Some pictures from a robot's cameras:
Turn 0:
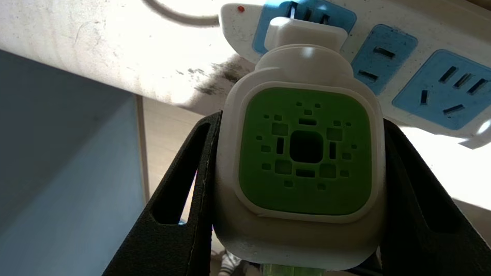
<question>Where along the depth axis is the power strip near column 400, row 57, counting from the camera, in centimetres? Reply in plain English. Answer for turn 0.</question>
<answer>Looks like 15.4 centimetres.</answer>
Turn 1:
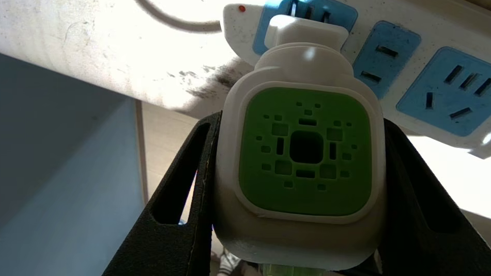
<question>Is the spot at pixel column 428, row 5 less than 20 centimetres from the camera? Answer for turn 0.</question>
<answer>Yes</answer>
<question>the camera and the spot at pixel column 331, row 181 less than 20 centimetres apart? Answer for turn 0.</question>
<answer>Yes</answer>
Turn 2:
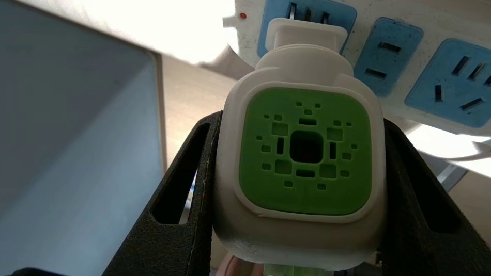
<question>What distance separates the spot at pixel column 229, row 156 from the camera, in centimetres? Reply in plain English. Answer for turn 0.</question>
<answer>Roughly 9.9 centimetres from the viewpoint.</answer>
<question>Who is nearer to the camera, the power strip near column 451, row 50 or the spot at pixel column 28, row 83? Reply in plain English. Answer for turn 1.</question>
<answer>The power strip near column 451, row 50 is closest.</answer>
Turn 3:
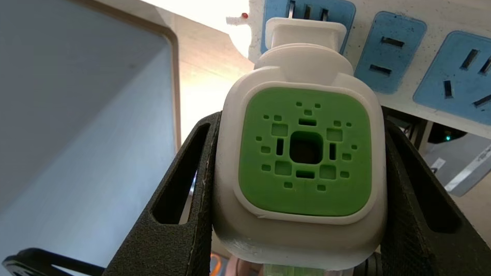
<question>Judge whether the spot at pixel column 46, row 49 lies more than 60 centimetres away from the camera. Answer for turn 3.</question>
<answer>Yes</answer>
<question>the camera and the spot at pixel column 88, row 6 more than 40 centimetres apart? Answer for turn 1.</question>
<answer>No</answer>
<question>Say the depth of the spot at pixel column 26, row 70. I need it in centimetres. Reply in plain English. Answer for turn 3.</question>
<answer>Its depth is about 102.5 centimetres.</answer>
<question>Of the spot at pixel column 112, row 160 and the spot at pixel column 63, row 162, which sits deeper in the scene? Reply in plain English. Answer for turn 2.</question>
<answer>My answer is the spot at pixel column 112, row 160.</answer>
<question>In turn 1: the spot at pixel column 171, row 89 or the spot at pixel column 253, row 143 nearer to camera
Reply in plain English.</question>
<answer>The spot at pixel column 253, row 143, by the look of it.</answer>
